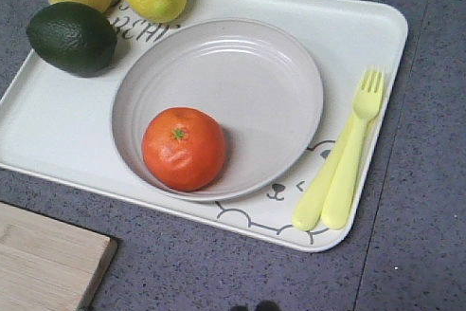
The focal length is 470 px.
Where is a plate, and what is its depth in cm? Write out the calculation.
Position in the image: (240, 71)
Edges: (146, 181), (291, 36)
Span in the image = sqrt((291 - 146)^2 + (181 - 36)^2) = 205 px
Physical span: about 20.4 cm
Depth = focal length * physical span / span in the image = 470 * 20.4 / 205 = 46.8 cm
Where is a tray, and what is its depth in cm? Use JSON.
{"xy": [46, 131], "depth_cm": 47.6}
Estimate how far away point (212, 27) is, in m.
0.490
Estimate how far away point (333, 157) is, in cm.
41.2
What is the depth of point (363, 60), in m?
0.458
